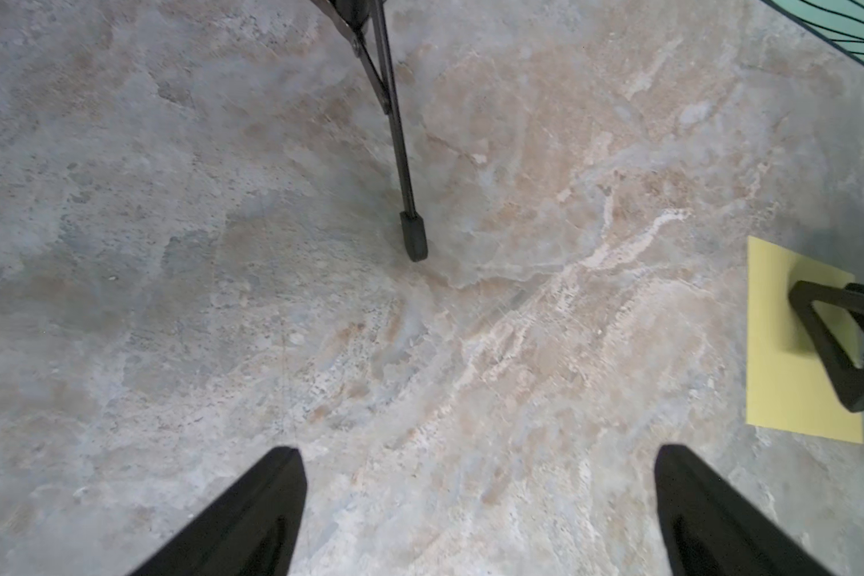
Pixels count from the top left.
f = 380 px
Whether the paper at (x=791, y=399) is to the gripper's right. Yes.
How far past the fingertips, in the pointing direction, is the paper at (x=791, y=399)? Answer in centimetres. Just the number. 13.0
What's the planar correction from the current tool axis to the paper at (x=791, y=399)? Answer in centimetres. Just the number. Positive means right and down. 21.8, 12.0
